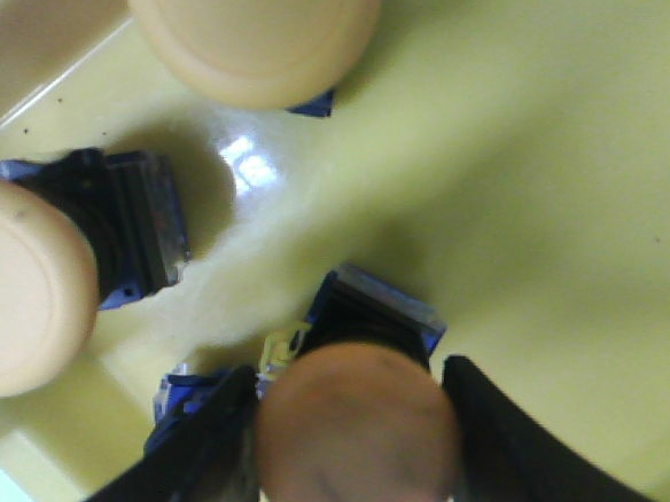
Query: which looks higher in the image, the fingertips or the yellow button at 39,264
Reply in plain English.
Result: The yellow button at 39,264 is higher in the image.
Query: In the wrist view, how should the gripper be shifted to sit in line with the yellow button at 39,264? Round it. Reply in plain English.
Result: Before approaching the yellow button at 39,264, the arm must first move 2 inches to the left and 1 inch up.
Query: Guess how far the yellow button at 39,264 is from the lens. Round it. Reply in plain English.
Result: Seen from the camera, the yellow button at 39,264 lies at a depth of 4 inches.
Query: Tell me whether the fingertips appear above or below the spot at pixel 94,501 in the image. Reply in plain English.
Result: In the image, the fingertips are above the spot at pixel 94,501.
